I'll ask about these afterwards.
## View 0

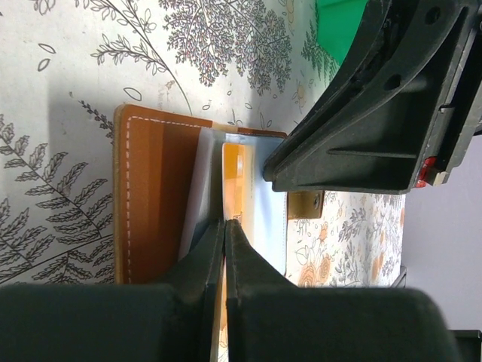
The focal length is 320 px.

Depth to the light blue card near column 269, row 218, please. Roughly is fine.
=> 20 cm
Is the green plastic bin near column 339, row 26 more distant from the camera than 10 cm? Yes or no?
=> yes
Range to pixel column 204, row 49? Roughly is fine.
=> 16 cm
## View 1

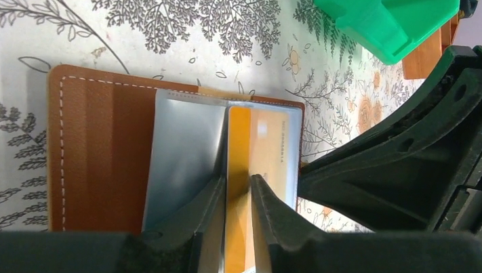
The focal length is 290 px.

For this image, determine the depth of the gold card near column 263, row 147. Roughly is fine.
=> 16 cm
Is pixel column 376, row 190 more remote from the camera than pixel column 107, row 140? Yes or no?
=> yes
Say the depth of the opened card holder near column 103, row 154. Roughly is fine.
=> 10 cm
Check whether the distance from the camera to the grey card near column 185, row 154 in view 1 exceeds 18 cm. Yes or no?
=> no
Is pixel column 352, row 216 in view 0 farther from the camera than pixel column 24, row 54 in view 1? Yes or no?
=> yes
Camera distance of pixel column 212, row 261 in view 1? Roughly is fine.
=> 10 cm
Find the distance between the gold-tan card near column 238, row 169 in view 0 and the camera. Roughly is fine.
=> 16 cm
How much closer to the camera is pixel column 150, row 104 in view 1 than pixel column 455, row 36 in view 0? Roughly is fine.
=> 3 cm
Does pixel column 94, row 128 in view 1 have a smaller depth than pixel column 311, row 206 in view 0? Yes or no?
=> yes
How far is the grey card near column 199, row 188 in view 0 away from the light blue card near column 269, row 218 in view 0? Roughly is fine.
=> 7 cm
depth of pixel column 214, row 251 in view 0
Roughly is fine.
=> 10 cm
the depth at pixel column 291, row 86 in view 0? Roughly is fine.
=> 24 cm
